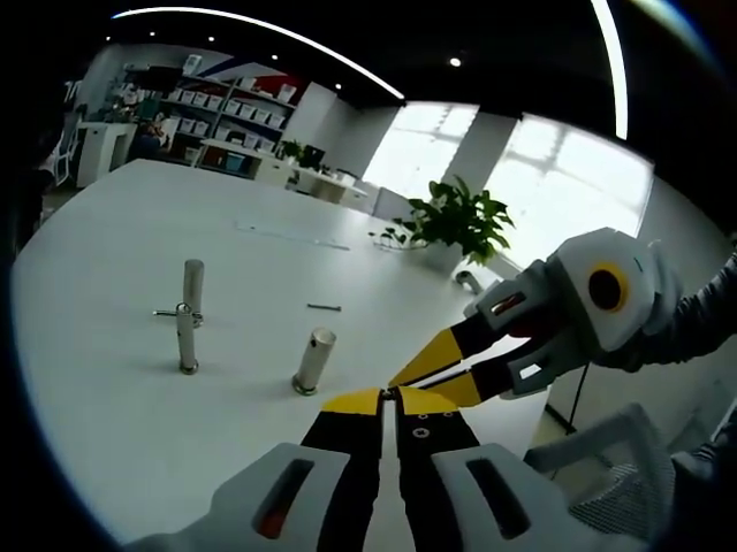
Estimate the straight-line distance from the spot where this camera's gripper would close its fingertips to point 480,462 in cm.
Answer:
6.9

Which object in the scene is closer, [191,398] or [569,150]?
[191,398]

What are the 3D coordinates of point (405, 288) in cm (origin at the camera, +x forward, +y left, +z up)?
(56.6, -4.9, -1.5)

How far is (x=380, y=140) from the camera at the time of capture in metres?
4.099

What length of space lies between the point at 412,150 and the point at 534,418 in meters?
4.000

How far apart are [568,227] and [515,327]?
2.559 meters

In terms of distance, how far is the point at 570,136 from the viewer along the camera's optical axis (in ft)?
5.919

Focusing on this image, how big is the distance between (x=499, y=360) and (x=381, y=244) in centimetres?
74.5

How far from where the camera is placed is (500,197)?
2.455m

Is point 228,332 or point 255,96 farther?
point 255,96

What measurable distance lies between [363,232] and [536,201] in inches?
88.04

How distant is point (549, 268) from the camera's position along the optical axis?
138 mm

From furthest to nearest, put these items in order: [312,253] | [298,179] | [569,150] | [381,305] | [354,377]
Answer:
[298,179], [569,150], [312,253], [381,305], [354,377]

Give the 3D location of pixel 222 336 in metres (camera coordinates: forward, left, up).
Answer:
(0.196, 0.158, -0.053)

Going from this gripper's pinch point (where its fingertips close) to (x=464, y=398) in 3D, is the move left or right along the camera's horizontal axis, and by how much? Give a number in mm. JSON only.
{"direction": "right", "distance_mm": 41}

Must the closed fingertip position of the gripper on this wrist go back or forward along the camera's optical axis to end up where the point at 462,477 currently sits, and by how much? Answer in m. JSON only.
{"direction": "back", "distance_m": 0.071}

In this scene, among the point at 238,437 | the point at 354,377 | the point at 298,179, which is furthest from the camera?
the point at 298,179

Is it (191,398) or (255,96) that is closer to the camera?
(191,398)

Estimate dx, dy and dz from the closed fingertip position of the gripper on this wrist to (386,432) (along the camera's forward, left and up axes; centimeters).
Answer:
(7.7, 0.2, -8.0)

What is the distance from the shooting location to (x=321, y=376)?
8.75 inches

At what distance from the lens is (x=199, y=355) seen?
162mm

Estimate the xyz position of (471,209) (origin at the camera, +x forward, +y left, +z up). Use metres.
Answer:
(0.842, -0.323, 0.267)

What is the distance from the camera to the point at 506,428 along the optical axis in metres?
0.258

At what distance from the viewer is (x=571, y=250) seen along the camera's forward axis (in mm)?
113

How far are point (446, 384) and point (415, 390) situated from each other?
30 millimetres

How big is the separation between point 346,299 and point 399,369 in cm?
14.8

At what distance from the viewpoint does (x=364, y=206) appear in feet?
11.633
